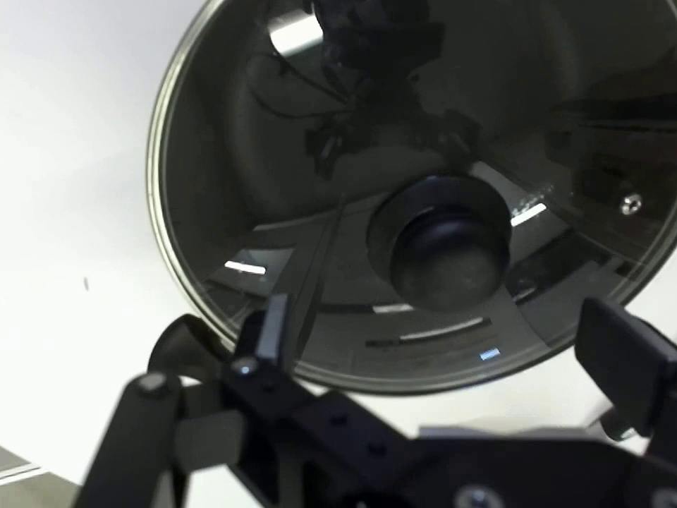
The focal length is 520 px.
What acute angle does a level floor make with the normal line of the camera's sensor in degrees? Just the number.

55

